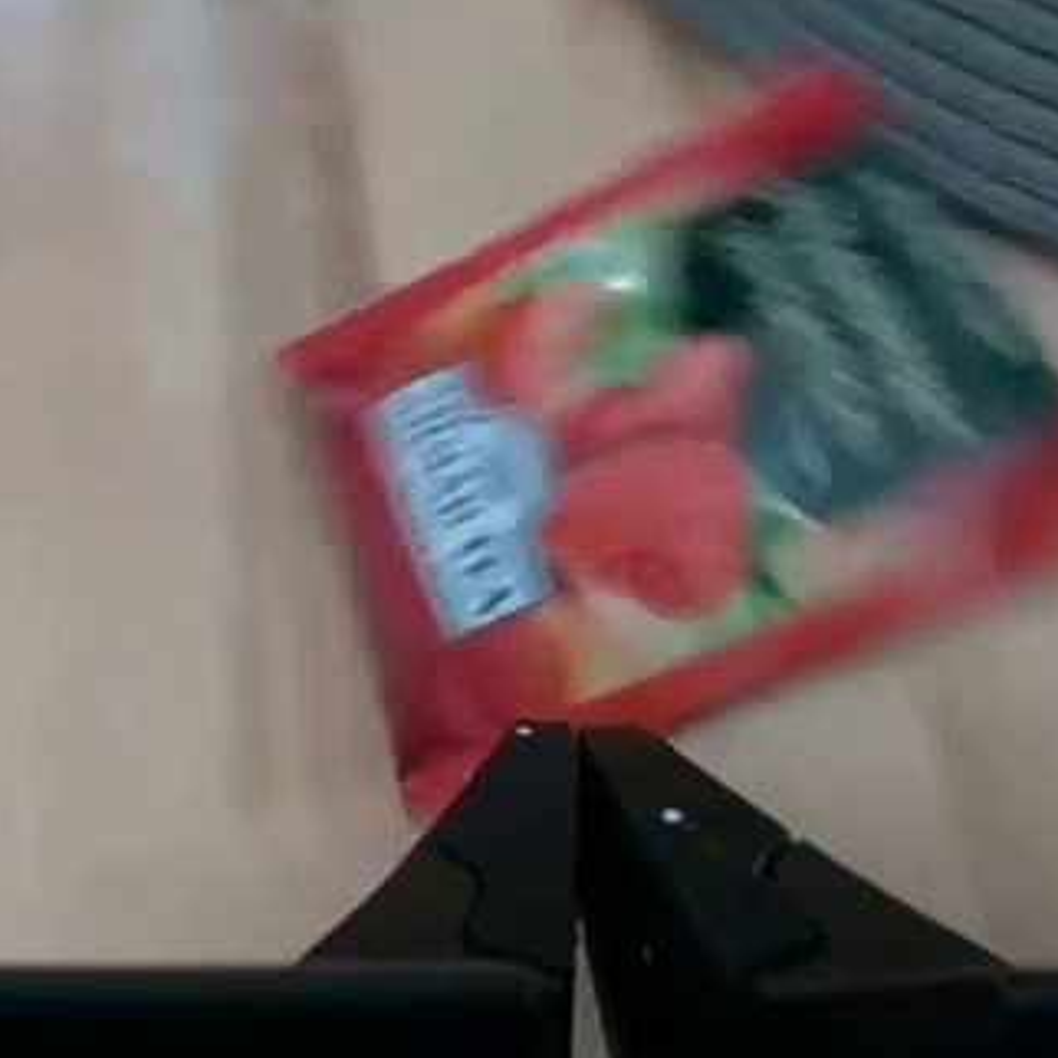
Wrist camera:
> Jaw opening for the red tea sachet at pixel column 708, row 432?
About 7.3 cm
> From the camera, how far is the red tea sachet at pixel column 708, row 432?
About 11.3 cm
